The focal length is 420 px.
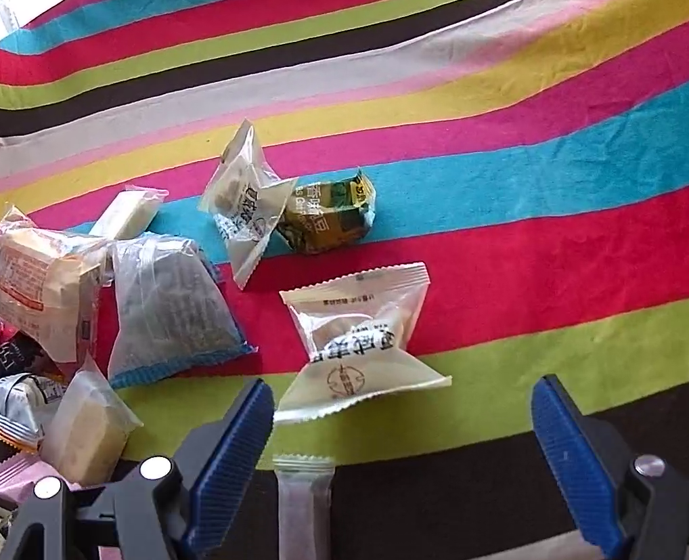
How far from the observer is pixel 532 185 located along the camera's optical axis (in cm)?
22.3

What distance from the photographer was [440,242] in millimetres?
210

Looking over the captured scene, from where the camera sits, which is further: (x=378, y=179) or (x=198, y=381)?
(x=378, y=179)

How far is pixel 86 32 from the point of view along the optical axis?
0.42m

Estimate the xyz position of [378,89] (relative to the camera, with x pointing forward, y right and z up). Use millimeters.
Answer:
(316, 24, 155)

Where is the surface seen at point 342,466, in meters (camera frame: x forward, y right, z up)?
(0.153, -0.002, -0.073)

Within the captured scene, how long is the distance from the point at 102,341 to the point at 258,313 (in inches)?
3.96

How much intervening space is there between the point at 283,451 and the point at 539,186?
197 millimetres

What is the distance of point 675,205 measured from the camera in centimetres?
18.3

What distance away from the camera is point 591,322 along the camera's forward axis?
16.5 cm

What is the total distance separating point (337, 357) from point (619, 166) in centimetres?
20.5

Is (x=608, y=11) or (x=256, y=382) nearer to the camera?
(x=256, y=382)

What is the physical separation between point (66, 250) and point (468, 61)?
311 millimetres

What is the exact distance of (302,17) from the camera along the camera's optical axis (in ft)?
1.30

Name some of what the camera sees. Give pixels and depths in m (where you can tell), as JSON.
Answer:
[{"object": "striped cloth", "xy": [541, 170], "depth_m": 0.228}, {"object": "clear bar", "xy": [304, 542]}]

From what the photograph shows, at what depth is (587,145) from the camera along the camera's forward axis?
0.732ft

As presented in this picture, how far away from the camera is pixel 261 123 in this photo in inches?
12.48

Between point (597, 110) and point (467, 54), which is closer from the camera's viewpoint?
point (597, 110)
